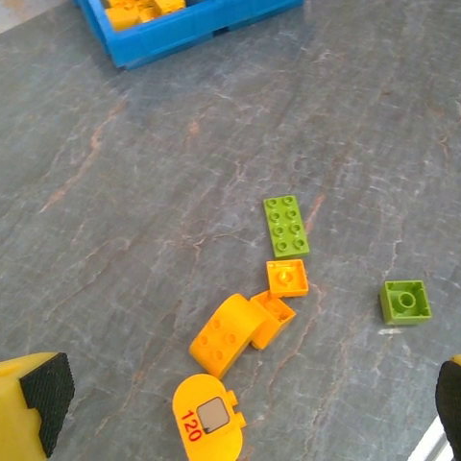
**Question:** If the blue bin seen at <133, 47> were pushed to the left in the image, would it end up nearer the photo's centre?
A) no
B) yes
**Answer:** A) no

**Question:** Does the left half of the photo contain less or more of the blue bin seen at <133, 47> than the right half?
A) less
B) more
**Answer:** B) more

